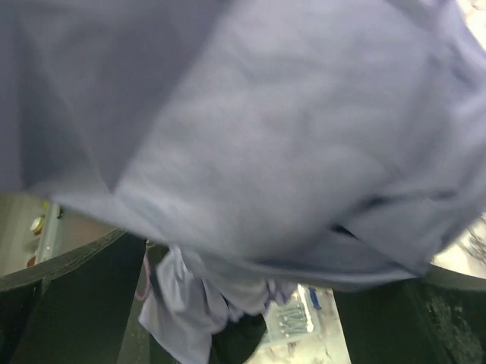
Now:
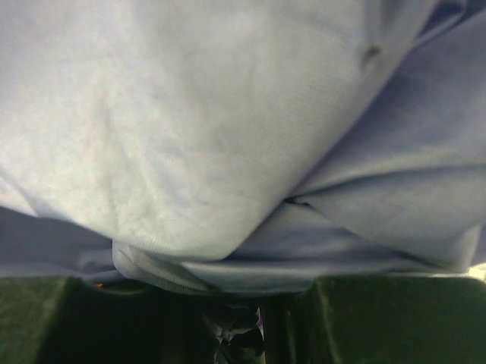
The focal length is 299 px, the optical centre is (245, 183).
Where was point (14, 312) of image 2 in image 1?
on the gripper
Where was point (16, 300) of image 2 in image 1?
on the gripper
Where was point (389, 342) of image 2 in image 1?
on the gripper
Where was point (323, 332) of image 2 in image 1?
on the gripper
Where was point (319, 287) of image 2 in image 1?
on the gripper
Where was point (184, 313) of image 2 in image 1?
on the gripper
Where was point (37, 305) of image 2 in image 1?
on the gripper
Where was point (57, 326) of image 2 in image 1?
on the gripper
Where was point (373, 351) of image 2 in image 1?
on the gripper
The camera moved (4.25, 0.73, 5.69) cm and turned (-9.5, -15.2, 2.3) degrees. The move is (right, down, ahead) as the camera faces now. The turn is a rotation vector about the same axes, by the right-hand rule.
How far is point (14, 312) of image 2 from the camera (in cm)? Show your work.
In image 1: it moves with the camera, so can't triangulate
Estimated depth ≈ 3.2 cm
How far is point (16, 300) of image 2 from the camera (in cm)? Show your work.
In image 1: it moves with the camera, so can't triangulate
Estimated depth ≈ 3.2 cm
